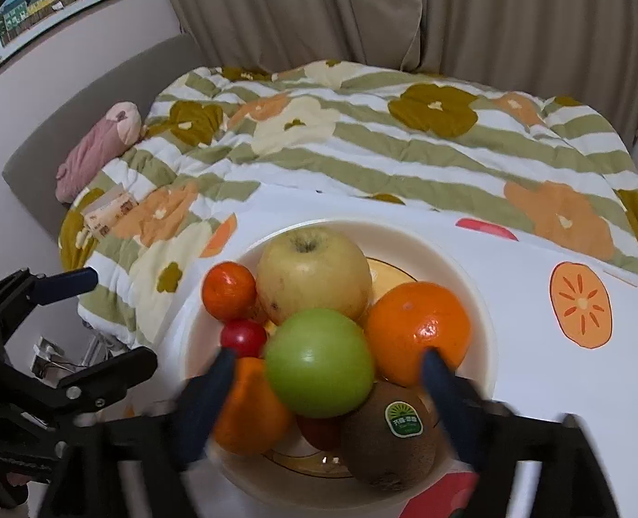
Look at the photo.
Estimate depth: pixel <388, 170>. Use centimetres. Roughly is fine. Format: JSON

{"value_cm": 59}

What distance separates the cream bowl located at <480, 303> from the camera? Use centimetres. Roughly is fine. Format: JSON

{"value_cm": 15}

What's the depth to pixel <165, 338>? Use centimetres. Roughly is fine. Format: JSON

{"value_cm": 21}

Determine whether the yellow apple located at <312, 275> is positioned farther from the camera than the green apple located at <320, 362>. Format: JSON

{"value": true}

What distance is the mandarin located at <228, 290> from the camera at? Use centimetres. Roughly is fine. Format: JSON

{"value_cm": 17}

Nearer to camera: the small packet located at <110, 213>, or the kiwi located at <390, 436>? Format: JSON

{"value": "kiwi"}

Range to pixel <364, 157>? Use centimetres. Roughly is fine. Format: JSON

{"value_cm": 62}

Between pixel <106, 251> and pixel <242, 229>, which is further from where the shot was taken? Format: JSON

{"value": "pixel <106, 251>"}

